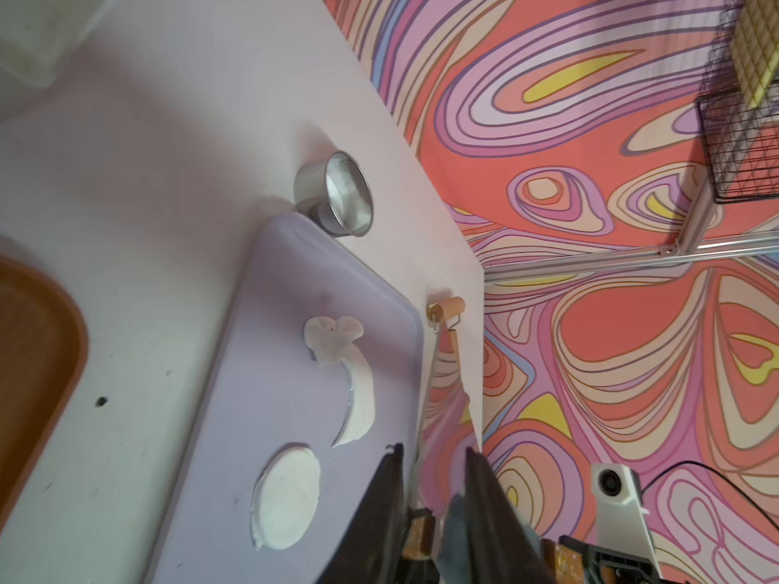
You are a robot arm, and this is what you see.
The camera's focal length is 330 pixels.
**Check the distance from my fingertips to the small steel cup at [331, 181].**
It measures 0.26 meters.

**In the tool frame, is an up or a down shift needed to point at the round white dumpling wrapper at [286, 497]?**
Move the gripper down.

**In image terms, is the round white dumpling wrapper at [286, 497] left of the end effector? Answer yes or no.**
Yes

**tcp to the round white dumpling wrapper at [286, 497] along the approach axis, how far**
0.09 meters.

